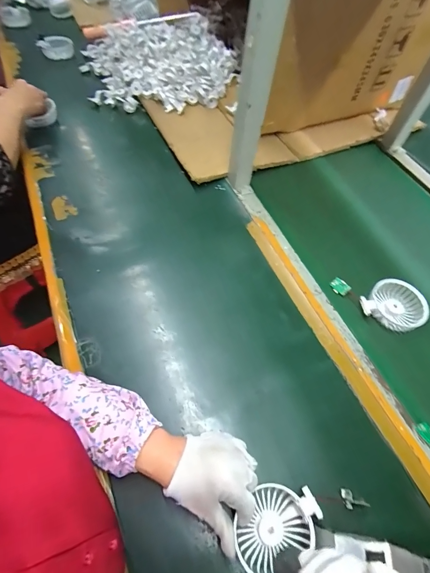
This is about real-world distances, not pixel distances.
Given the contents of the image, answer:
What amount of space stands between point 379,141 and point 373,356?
1.925 feet

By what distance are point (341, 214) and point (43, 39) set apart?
0.928 meters

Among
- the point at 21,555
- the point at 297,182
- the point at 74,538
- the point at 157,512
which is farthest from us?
the point at 297,182

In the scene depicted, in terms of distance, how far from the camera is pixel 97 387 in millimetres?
401

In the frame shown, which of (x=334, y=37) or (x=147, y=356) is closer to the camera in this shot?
(x=147, y=356)

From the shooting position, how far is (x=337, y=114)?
0.787 metres

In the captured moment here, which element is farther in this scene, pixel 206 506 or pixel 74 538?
pixel 206 506

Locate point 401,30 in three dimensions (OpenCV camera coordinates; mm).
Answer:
(398, -546, 650)

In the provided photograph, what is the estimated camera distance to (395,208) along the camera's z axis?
80.2 cm

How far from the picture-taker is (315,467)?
1.308 feet

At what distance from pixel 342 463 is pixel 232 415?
15.7cm

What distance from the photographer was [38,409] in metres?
0.288

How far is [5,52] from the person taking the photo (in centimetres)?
78.9

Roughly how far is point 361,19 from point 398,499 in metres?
0.828

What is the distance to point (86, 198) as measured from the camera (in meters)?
0.634

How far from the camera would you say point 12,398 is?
0.271m

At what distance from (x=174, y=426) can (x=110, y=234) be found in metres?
0.369

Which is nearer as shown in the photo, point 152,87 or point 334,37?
point 334,37

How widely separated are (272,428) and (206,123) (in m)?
0.741

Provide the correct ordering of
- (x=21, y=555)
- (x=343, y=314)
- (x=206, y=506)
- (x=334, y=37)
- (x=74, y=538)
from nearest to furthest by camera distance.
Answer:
(x=21, y=555), (x=74, y=538), (x=206, y=506), (x=334, y=37), (x=343, y=314)

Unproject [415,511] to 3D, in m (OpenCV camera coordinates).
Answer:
(0.248, 0.278, 0.377)

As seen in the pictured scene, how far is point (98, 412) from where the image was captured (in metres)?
0.368

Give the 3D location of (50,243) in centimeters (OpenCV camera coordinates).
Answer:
(-30.4, -7.9, 56.3)
